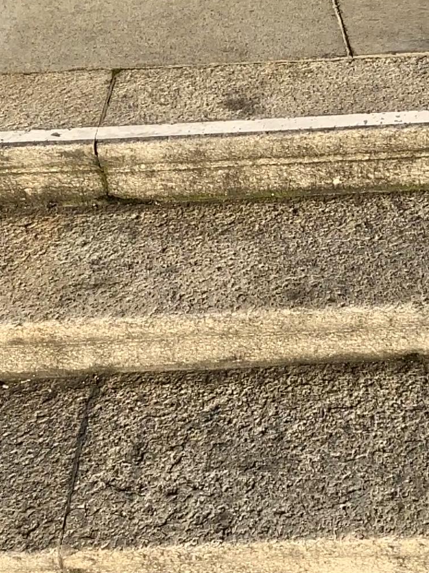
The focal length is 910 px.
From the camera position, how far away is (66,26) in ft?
6.85

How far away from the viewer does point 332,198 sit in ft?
5.29

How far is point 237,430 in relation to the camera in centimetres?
135

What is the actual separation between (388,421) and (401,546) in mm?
213

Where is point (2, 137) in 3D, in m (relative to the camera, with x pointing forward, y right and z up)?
(1.56, -0.36, 0.25)

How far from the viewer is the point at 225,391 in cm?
142

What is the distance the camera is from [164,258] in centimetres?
149

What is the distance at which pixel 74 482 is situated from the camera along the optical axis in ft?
4.25

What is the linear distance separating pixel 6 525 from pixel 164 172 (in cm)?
65

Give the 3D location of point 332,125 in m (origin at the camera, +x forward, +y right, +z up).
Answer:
(1.53, 0.20, 0.27)

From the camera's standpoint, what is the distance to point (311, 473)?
1.27 meters

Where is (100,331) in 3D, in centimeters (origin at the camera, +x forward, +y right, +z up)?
(140, -17, -7)

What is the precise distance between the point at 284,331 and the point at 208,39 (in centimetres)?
84

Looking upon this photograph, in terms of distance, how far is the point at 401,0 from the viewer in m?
2.09

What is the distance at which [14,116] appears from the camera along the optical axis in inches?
64.8
